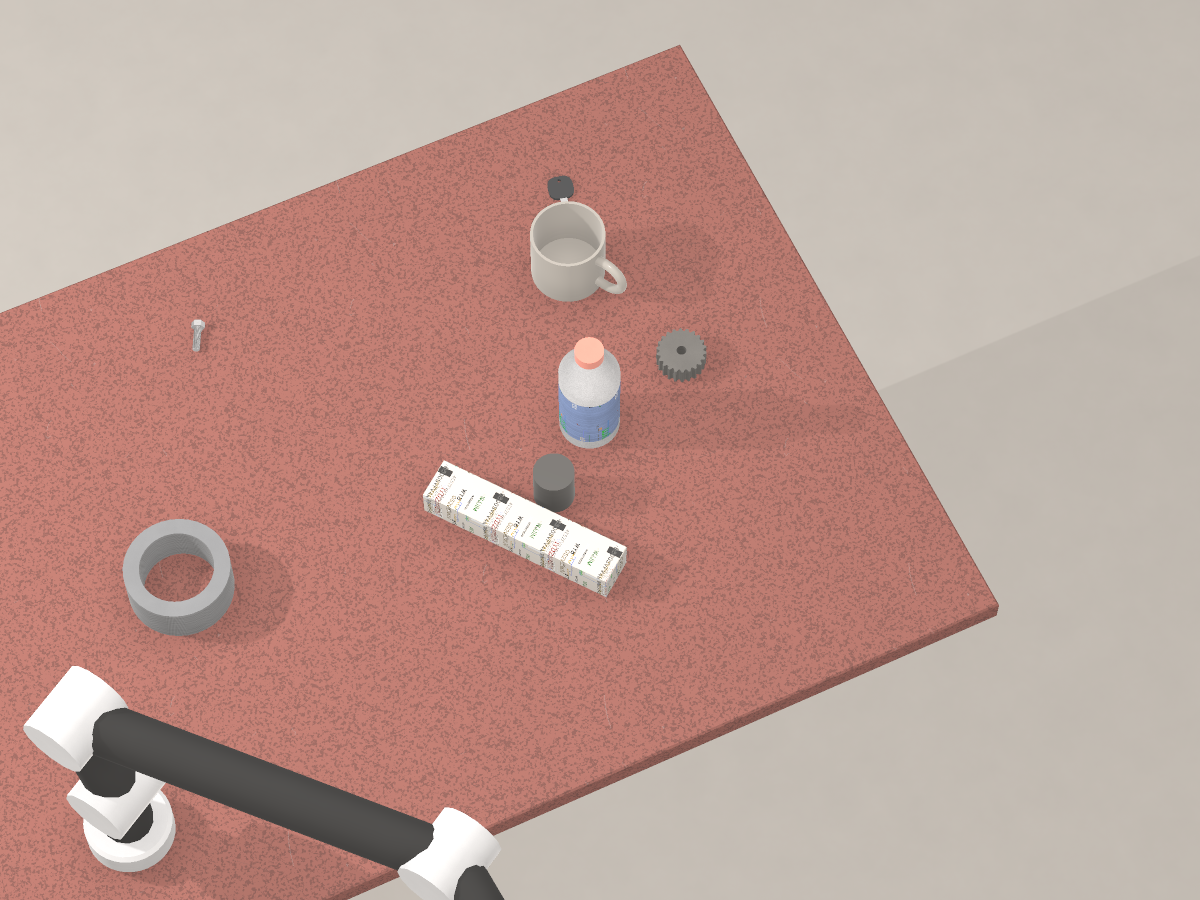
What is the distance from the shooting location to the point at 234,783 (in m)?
3.228

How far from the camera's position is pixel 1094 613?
169.81 inches

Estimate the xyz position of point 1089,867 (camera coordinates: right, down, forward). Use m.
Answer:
(0.578, 0.493, 4.165)

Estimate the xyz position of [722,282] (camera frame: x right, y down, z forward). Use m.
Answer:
(0.130, -0.178, 3.755)

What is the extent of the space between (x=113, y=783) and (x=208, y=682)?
25.3 centimetres

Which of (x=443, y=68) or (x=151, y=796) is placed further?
(x=443, y=68)

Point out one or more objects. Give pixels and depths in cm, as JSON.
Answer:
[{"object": "box", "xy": [525, 528], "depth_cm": 358.1}, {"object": "gear", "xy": [681, 355], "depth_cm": 369.0}]

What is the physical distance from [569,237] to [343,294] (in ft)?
0.818

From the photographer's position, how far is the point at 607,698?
3538 mm

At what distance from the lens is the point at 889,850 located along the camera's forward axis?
13.694 ft

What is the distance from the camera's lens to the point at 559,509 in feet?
11.900

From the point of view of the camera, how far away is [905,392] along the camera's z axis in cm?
445.1

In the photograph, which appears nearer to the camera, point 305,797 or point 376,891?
point 305,797

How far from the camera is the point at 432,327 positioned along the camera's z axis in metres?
3.730

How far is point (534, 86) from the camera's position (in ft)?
15.278

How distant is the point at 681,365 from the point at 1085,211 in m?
1.063

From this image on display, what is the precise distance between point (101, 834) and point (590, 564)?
0.557 m

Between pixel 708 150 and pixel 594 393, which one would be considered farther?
pixel 708 150
